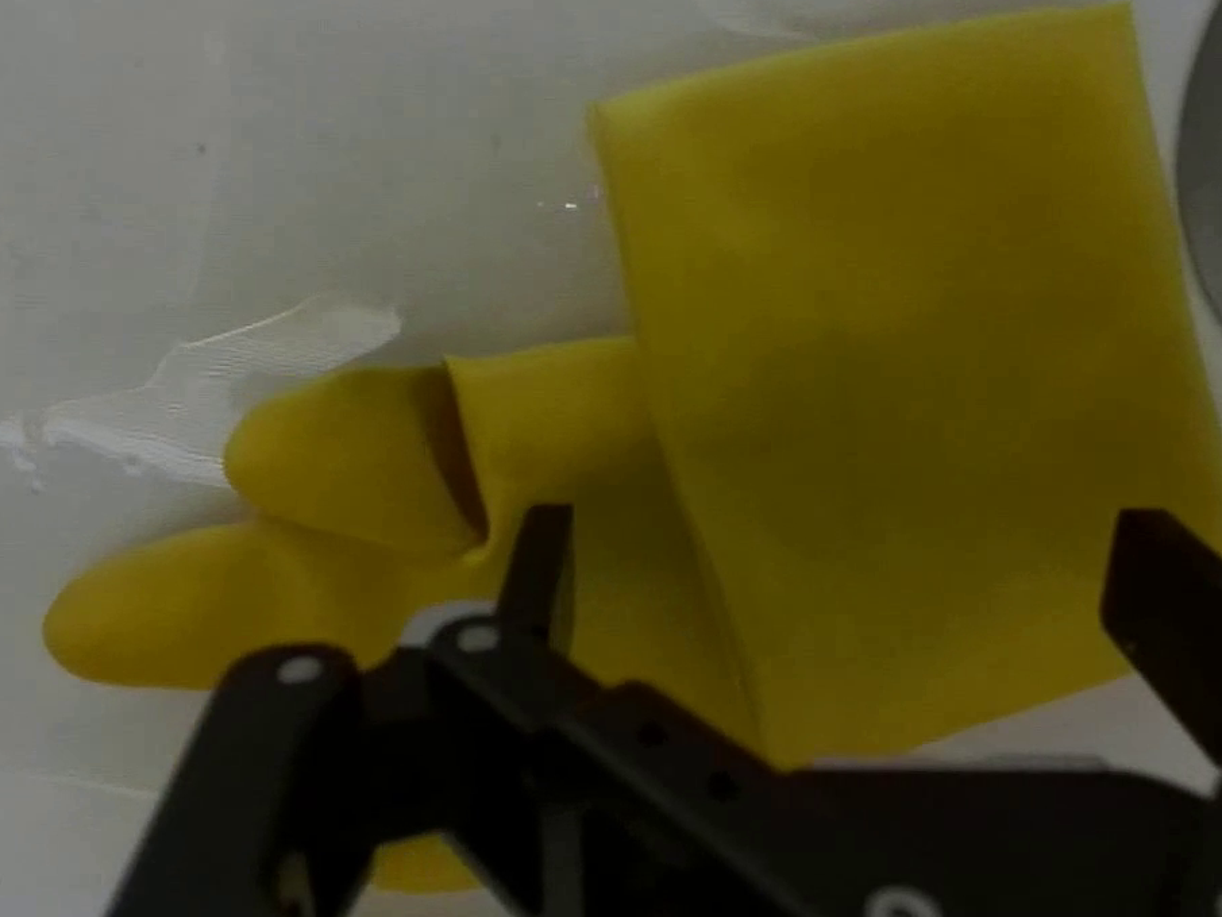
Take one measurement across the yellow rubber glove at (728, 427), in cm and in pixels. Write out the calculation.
Actual span ≈ 20.1 cm
Edges: (103, 563), (1189, 327)
Span in pixels = √((1189 − 103)² + (563 − 327)²) = 1111 px
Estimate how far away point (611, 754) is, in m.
0.088
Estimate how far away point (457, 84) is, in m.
0.180
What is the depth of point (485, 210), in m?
0.185
